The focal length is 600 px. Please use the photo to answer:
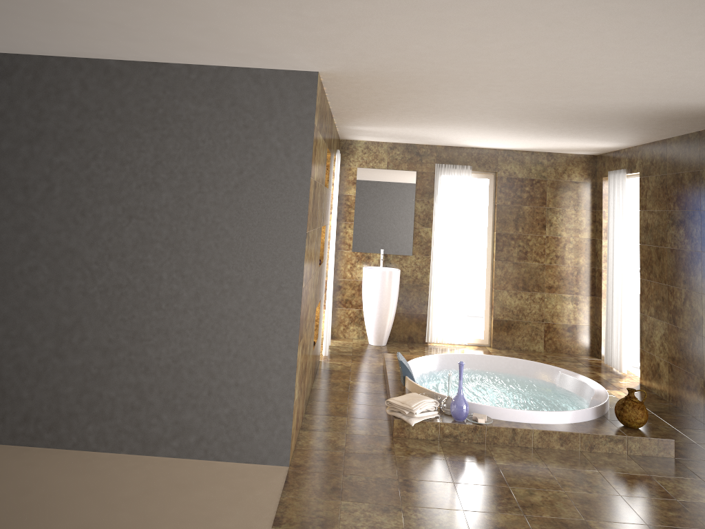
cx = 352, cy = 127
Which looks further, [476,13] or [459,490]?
[459,490]

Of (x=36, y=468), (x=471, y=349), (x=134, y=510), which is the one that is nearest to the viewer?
(x=134, y=510)

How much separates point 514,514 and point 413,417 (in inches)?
43.6

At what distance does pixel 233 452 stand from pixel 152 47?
255 centimetres

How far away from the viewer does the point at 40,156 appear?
3.97 m

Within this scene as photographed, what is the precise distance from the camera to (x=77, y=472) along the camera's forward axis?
3414 mm

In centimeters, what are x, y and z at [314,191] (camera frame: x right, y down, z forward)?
(-27, 47, 431)

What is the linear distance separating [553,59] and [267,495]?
290 centimetres

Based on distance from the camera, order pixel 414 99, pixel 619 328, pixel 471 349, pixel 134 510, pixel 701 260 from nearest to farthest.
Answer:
pixel 134 510 < pixel 414 99 < pixel 701 260 < pixel 619 328 < pixel 471 349

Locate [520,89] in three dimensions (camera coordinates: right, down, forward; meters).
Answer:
(1.17, -0.27, 4.15)

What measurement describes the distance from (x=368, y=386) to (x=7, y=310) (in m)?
3.11

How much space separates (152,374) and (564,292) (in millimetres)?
5436

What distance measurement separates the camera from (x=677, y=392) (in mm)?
5466

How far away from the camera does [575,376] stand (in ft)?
18.0

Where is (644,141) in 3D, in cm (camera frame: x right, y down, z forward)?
(307, 15, 624)

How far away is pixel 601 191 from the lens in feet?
24.6

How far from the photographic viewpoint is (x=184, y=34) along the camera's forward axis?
3330 mm

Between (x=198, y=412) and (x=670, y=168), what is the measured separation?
479 centimetres

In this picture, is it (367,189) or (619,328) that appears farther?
(367,189)

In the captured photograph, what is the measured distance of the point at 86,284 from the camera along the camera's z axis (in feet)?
12.6

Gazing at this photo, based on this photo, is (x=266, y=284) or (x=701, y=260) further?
(x=701, y=260)

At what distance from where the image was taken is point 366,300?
717cm

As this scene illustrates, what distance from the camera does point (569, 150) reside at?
7.41m
